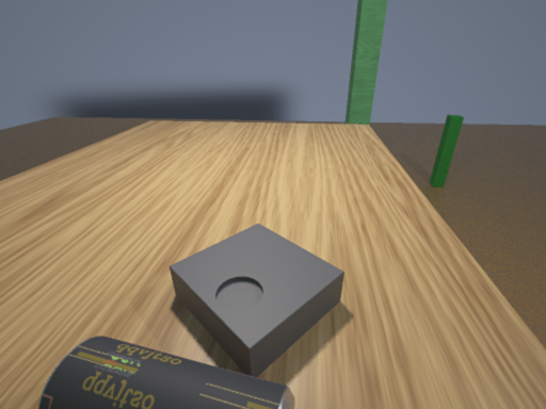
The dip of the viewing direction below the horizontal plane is 28 deg.
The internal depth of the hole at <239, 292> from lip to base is 0.5cm.
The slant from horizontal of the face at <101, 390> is 23 deg.
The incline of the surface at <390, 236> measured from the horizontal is 0 deg.
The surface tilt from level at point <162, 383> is 1 deg.
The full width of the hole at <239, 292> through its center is 3.8cm.
